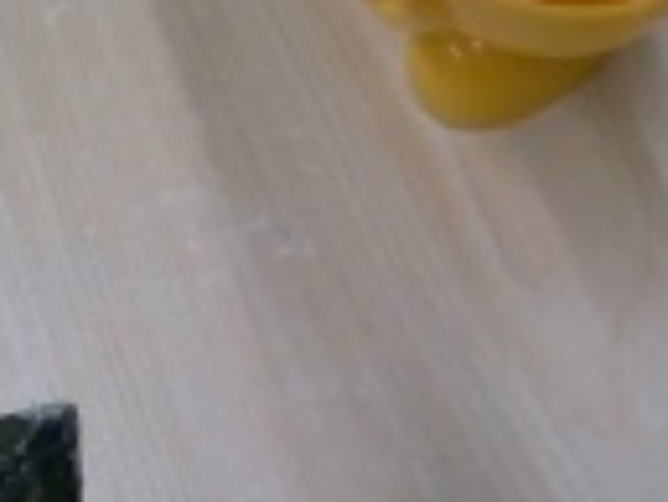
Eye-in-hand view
Pixel (44, 23) is at a depth of 242 mm.
The Euclidean distance from pixel (401, 271) to pixel (541, 307) measures 26 mm.
The range from the camera to pixel (396, 38) is 230 mm.
